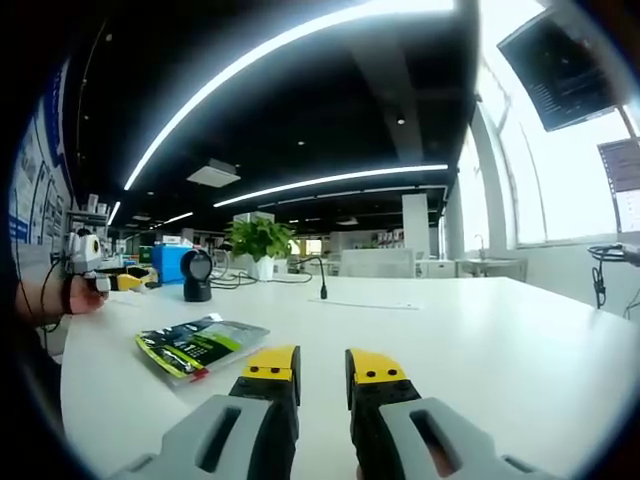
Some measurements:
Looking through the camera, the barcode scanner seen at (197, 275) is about 1.5 feet away.
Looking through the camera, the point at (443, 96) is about 6.5 feet away.
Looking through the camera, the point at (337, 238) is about 17.0 feet away.
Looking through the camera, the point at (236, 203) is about 16.7 feet away.
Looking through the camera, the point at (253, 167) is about 12.7 feet away.
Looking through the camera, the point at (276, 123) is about 8.8 feet away.
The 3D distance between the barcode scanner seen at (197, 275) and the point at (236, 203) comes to 17.3 feet.
